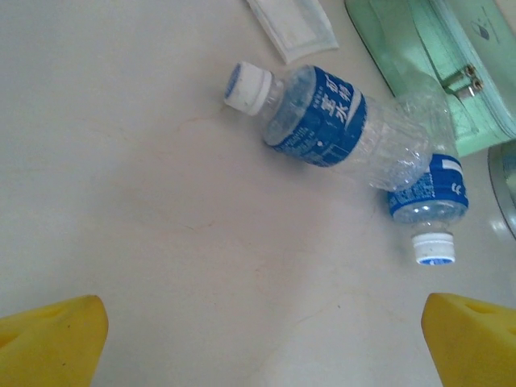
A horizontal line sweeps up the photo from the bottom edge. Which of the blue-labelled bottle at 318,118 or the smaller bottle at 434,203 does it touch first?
the smaller bottle
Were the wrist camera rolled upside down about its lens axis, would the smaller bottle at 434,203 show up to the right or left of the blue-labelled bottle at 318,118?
left
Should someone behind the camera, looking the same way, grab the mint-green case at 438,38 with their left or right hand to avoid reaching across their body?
right
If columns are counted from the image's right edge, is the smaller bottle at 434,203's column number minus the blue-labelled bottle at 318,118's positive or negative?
negative
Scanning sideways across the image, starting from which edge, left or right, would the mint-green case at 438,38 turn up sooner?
right
